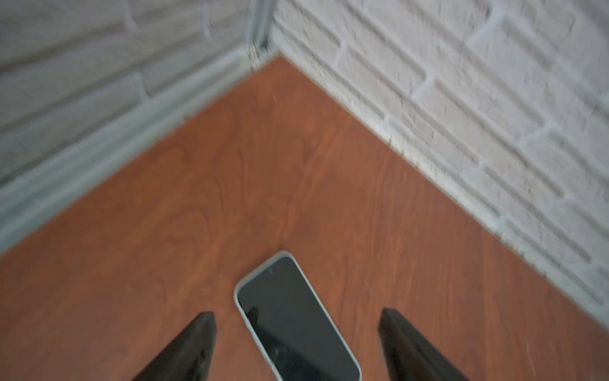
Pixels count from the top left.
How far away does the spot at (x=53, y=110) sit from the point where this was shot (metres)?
approx. 0.180 metres
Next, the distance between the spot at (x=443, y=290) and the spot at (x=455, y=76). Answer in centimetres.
approx. 31.2 centimetres
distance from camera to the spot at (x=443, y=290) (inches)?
approx. 12.7 inches
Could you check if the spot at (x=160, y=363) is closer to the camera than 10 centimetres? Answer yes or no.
yes
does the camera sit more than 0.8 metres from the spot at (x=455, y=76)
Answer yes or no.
no
